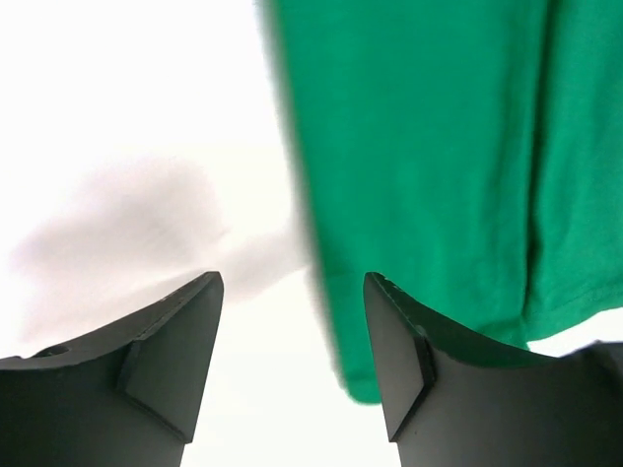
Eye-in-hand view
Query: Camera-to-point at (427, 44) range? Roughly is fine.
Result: 6 in.
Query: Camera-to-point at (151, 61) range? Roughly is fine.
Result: 5 in.
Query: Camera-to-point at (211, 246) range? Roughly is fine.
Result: 6 in.
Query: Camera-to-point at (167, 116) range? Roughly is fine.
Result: 5 in.
